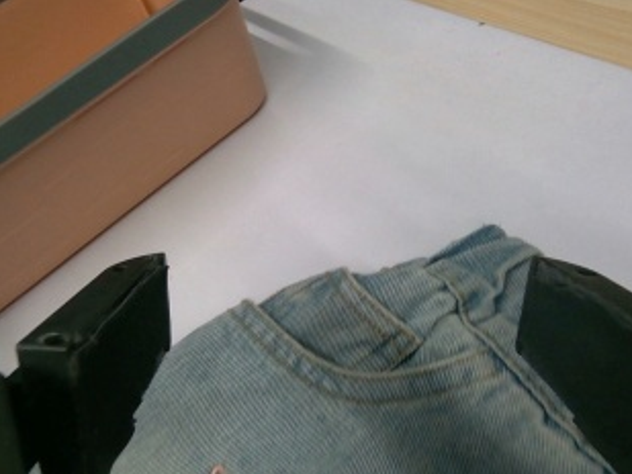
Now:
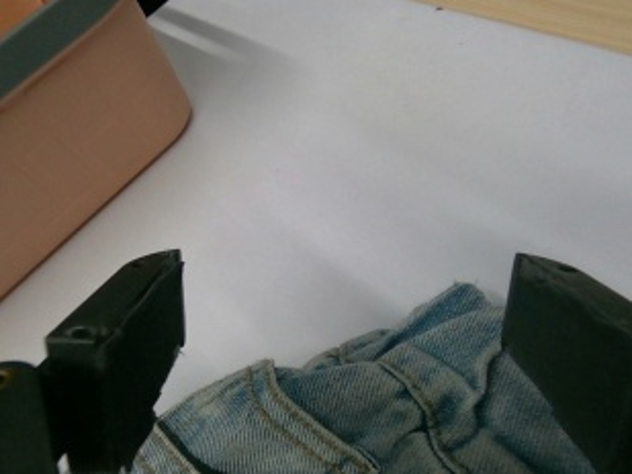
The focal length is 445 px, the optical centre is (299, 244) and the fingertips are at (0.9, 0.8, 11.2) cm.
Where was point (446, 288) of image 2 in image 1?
[477, 228]
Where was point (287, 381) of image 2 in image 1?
[359, 277]
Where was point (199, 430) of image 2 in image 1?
[290, 310]
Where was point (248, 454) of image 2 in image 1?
[327, 326]
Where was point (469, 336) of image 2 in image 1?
[493, 255]
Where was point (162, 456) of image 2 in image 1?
[262, 326]
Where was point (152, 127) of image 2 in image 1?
[236, 103]
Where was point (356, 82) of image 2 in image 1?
[408, 79]
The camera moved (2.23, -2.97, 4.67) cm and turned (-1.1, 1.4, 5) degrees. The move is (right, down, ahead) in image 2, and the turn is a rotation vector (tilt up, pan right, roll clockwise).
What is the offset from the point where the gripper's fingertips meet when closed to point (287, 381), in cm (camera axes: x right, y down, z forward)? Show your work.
Match in image 1: (359, 277)
Lens distortion: small
With the camera's turn undone = (359, 277) rotated by (1.1, -1.4, -5) degrees = (350, 263)
Disparity in y = 263 − 381 = -118 px
Pixels from centre = 263 − 244 = 19 px
Depth = (focal length × move down − pixels from centre × move ahead) ÷ disparity = (445 × (-2.97) − 19 × 4.67) ÷ (-118) = (-1321.65 − 88.73) ÷ (-118) = -1410.38 ÷ (-118) = 12.0 cm
Right of the camera = (x − centre x) × depth ÷ focal length = (287 − 299) × 12.0 ÷ 445 = -0.3 cm
Down from the camera = (y − centre y) × depth ÷ focal length = (381 − 244) × 12.0 ÷ 445 = 3.7 cm
From the fingertips = (right, down, depth) − fingertips = (-0.3, 3.7, 12.0) − (0.9, 0.8, 11.2) = (-1.2, 2.9, 0.8) cm
Between the fingers? no
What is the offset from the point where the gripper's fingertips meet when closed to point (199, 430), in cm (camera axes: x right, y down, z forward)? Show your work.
Match in image 1: (290, 310)
Lens distortion: small
With the camera's turn undone = (290, 310) rotated by (1.1, -1.4, -5) degrees = (285, 302)
Disparity in y = 302 − 430 = -128 px
Pixels from centre = 302 − 244 = 58 px
Depth = (focal length × move down − pixels from centre × move ahead) ÷ disparity = (445 × (-2.97) − 58 × 4.67) ÷ (-128) = (-1321.65 − 270.86) ÷ (-128) = -1592.51 ÷ (-128) = 12.4 cm
Right of the camera = (x − centre x) × depth ÷ focal length = (199 − 299) × 12.4 ÷ 445 = -2.8 cm
Down from the camera = (y − centre y) × depth ÷ focal length = (430 − 244) × 12.4 ÷ 445 = 5.2 cm
From the fingertips = (right, down, depth) − fingertips = (-2.8, 5.2, 12.4) − (0.9, 0.8, 11.2) = (-3.7, 4.4, 1.2) cm
Between the fingers? no
